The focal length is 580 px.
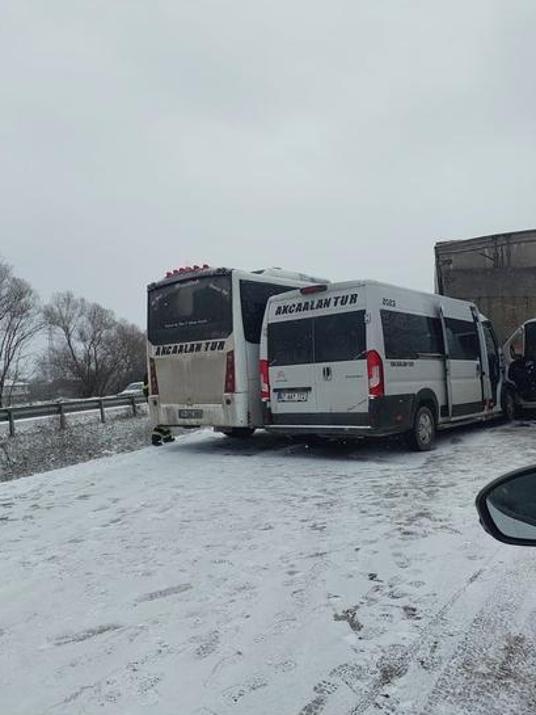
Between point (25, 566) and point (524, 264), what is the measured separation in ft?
40.9

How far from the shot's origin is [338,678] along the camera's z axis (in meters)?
2.71

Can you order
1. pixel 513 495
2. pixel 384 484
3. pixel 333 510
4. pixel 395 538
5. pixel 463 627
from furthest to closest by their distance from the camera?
pixel 384 484, pixel 333 510, pixel 395 538, pixel 463 627, pixel 513 495

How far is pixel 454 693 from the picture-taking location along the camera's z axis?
2.57 meters

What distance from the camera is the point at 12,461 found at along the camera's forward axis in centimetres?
1193

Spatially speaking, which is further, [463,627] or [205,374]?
[205,374]

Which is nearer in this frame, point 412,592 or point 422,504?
point 412,592

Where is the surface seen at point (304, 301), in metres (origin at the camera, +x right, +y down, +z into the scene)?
(0.56, -0.85, 8.85)

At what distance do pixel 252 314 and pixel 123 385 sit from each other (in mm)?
58195

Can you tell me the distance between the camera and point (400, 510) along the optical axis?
5.60 meters

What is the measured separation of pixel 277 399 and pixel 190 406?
1.52 meters

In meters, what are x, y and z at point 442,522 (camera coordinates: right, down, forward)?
(1.54, 1.46, 5.12)

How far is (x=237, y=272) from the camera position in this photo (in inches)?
366

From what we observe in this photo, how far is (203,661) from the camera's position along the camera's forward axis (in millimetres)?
2903

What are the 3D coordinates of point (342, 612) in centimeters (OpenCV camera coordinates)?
(44, 151, 341)

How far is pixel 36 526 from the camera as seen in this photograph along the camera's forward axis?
5516 millimetres

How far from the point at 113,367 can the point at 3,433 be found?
166 ft

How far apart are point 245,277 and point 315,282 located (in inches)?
86.6

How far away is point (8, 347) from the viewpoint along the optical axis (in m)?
58.0

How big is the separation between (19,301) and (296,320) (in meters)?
52.4

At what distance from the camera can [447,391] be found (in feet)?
32.6

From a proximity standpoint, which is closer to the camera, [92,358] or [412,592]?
[412,592]

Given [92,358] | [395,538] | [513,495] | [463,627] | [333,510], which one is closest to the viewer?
[513,495]
